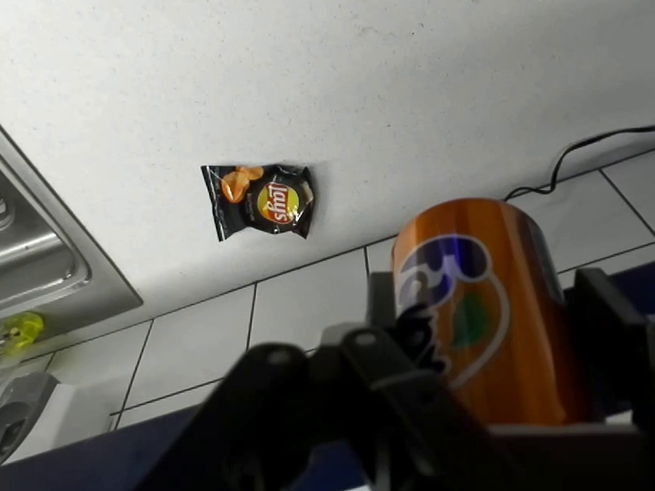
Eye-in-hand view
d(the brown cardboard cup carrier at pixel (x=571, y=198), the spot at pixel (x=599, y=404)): no brown cardboard cup carrier visible
3D distance between the spot at pixel (x=68, y=162) and the chip bag at pixel (x=259, y=197): 280 millimeters
